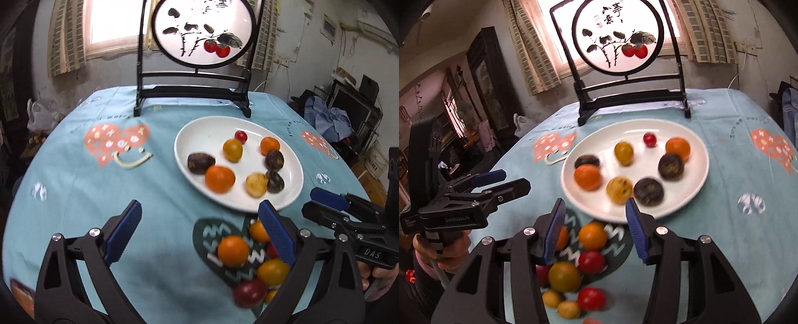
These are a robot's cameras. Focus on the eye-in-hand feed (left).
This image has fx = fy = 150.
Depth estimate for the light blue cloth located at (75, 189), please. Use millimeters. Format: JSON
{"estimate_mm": 190}
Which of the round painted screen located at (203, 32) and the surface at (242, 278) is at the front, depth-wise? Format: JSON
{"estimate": "surface at (242, 278)"}
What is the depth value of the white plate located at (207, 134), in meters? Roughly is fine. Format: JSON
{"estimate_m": 0.34}
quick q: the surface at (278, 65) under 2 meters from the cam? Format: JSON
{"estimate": true}
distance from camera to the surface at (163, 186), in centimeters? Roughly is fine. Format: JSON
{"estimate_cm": 23}
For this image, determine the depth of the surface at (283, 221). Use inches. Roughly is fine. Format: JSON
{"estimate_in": 3}
